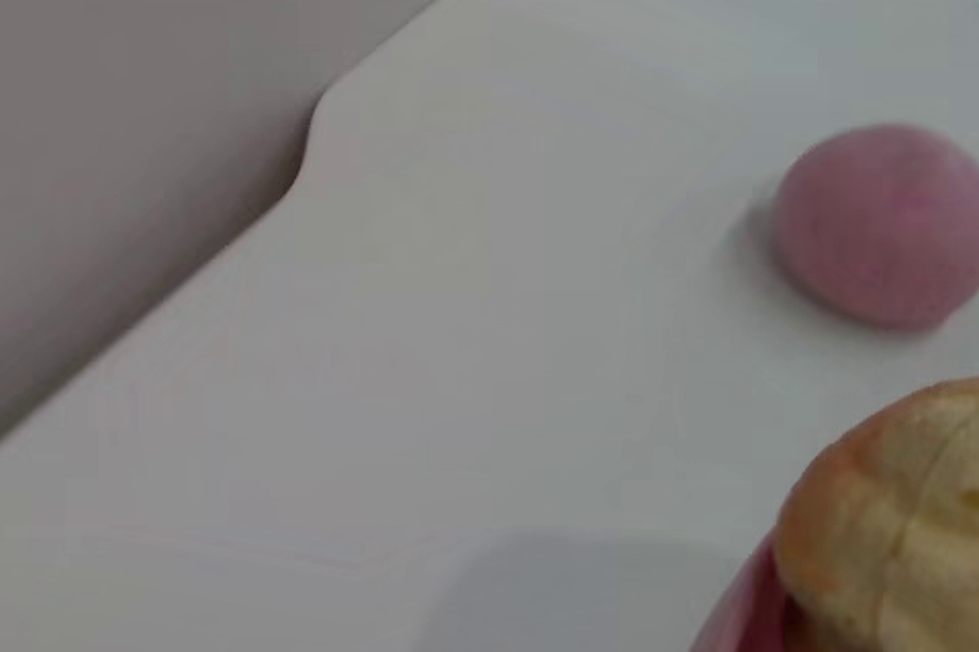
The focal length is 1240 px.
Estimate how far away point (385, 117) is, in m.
0.455
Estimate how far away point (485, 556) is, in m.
0.342
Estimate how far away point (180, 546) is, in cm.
34.4
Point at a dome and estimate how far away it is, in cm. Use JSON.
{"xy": [890, 223], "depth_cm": 37.3}
